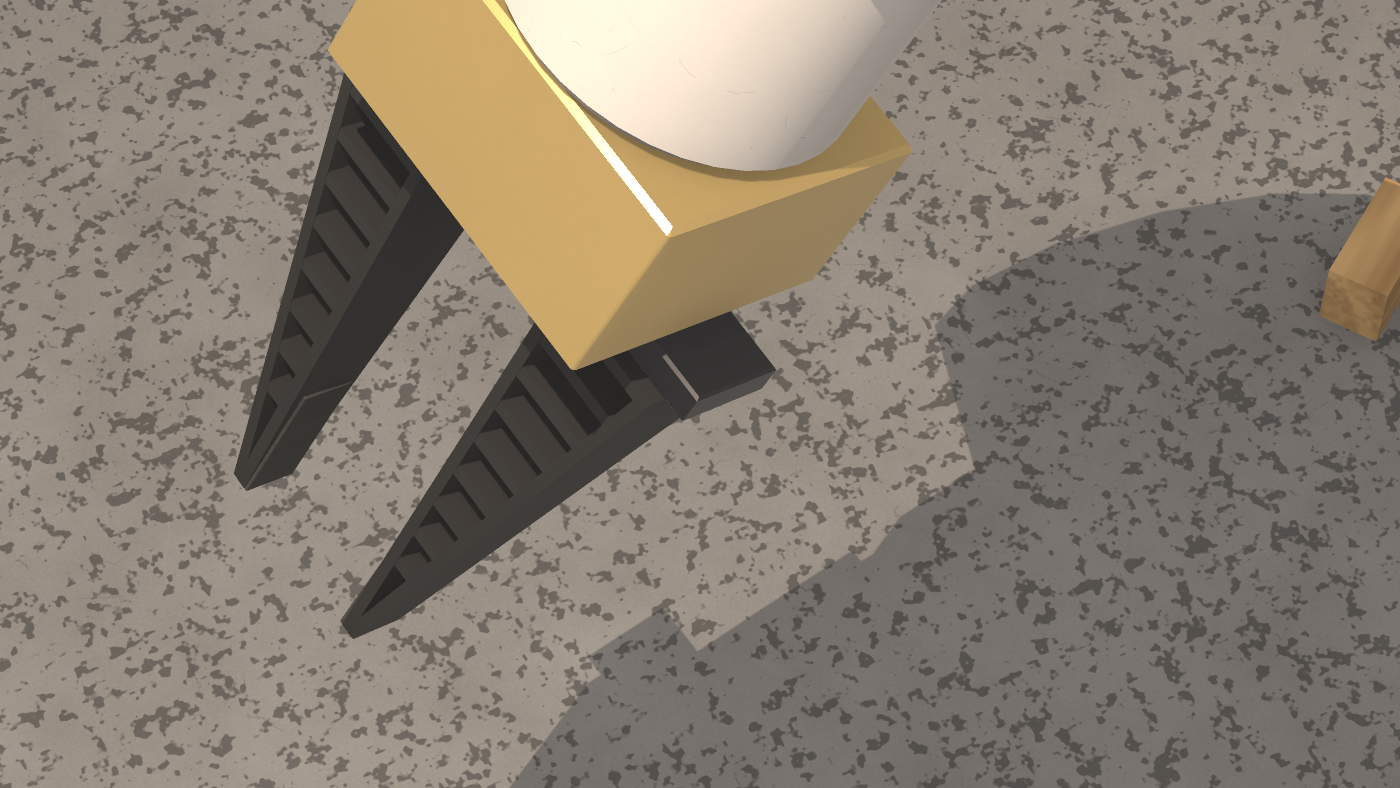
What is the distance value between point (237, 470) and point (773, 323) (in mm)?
459

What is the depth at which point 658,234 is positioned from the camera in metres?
0.510

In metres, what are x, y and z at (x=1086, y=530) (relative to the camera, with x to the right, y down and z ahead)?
(0.112, 0.040, 1.033)

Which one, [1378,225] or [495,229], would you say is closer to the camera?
[495,229]

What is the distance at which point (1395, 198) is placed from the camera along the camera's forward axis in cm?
106.9

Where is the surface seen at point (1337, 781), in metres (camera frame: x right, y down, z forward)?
(0.177, 0.108, 0.986)

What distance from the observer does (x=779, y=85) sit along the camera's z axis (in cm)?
50.5

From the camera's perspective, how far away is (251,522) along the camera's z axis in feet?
3.409

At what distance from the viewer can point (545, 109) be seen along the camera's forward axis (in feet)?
1.703

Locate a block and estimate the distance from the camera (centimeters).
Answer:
[1368, 269], 105.5 centimeters

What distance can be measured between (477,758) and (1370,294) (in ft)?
0.978

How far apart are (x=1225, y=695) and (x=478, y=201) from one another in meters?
0.514

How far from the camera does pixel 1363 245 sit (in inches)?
41.71

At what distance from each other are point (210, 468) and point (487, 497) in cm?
48.0

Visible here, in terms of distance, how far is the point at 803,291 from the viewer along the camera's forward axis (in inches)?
42.61

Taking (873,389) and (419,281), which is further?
(873,389)

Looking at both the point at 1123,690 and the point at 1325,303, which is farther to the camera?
the point at 1325,303

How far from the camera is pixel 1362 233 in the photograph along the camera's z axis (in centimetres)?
106.2
